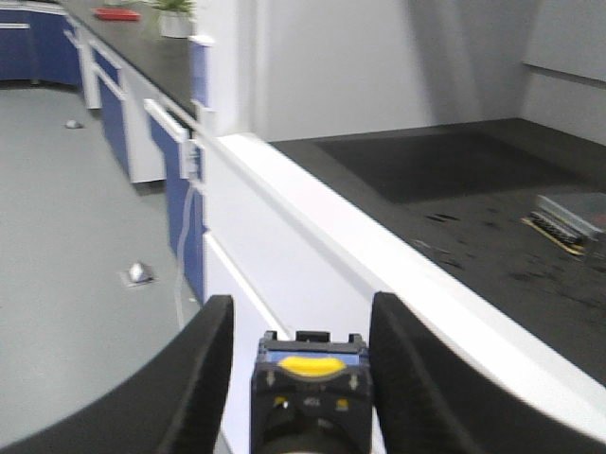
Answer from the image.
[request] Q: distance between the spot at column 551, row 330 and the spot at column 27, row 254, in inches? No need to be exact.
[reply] 82 inches
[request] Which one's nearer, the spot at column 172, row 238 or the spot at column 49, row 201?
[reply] the spot at column 172, row 238
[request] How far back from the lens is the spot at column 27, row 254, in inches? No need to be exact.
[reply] 78 inches
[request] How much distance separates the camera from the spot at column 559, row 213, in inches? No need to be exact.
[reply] 24 inches
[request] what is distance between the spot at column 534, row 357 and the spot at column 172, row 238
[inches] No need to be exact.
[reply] 65 inches
